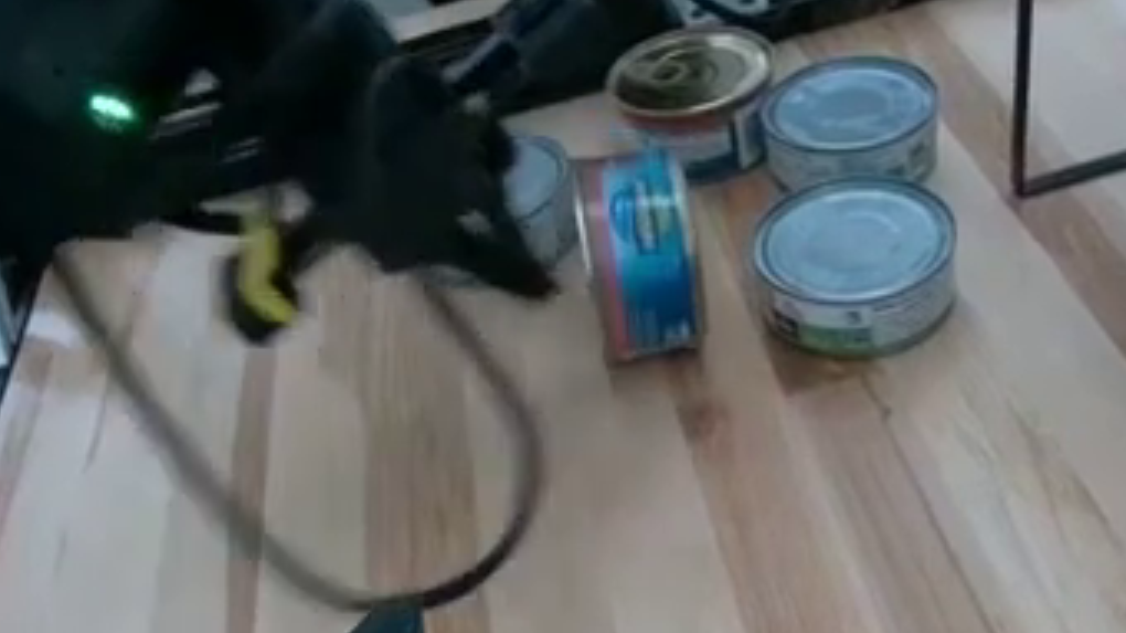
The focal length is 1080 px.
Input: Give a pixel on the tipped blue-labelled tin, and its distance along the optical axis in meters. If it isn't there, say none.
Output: (x=644, y=250), 0.439m
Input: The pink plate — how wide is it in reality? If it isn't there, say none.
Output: none
